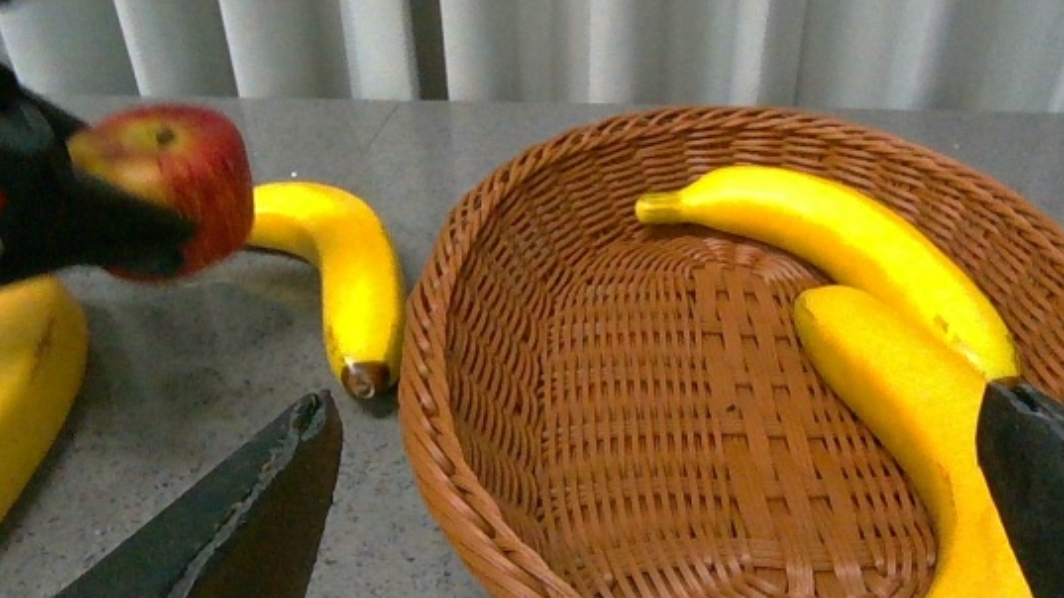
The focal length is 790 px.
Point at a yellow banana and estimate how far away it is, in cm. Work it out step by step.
Position in the image: (833, 226)
Opposite edges: (696, 182), (1003, 321)
Span in the image = √((1003 - 696)² + (321 - 182)²) = 337 px
Actual span ≈ 15.8 cm
Depth = focal length · actual span / span in the image = 790 · 15.8 / 337 = 37.0 cm
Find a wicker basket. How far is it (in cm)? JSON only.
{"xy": [638, 464], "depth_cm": 28.4}
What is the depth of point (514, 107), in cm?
62.4
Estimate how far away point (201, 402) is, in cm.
33.0
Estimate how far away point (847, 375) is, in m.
0.300
